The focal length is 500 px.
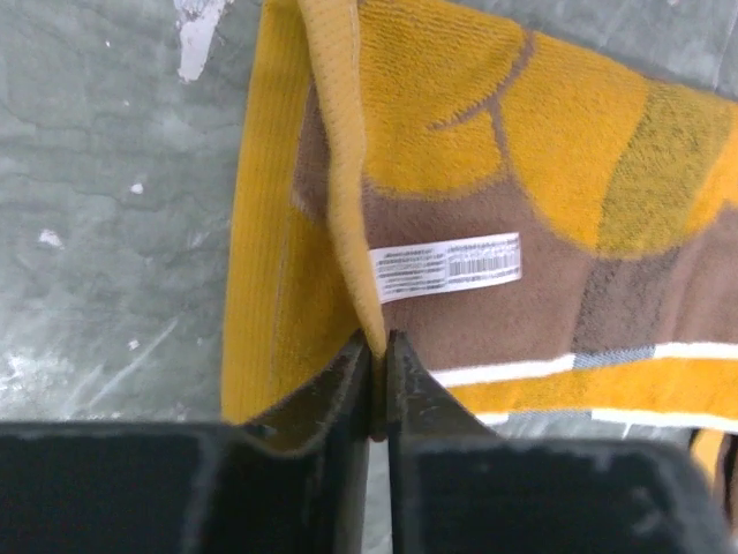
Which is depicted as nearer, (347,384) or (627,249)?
(347,384)

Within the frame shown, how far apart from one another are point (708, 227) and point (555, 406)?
9.9cm

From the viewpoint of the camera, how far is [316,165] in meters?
0.137

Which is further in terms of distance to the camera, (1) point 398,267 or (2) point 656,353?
(2) point 656,353

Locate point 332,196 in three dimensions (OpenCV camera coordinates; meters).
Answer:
(-0.010, -0.022, 0.140)

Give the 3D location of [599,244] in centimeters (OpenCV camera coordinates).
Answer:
(8.7, -1.2, 18.2)

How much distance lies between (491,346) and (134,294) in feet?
0.378

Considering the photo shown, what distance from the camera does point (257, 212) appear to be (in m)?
0.135

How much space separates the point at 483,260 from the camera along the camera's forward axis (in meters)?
0.164

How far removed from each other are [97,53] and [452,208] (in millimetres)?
100

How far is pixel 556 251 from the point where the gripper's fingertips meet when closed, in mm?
74

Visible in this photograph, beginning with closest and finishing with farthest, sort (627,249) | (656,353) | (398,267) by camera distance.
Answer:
(398,267) < (627,249) < (656,353)

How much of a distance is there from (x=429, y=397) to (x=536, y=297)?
10.2 centimetres

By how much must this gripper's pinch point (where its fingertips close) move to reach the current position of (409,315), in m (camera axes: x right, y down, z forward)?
(0.009, -0.006, 0.011)

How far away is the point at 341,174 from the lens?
0.137 meters

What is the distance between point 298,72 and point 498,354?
115mm

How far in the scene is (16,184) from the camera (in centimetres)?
11.7

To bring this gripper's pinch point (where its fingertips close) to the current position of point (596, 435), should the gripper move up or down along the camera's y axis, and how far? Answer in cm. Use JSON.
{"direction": "down", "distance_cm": 5.6}

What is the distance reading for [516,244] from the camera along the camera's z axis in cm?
16.7

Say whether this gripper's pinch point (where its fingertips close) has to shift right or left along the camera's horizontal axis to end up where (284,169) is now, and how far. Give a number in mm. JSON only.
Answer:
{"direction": "left", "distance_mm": 26}

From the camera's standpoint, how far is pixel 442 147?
0.149 metres

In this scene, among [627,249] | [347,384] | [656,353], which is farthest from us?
[656,353]

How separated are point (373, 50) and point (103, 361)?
109mm

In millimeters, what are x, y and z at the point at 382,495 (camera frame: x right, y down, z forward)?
(1, 21, 48)

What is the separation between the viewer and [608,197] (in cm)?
17.6

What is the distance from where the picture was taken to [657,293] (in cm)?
19.8

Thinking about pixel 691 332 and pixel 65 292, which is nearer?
pixel 65 292
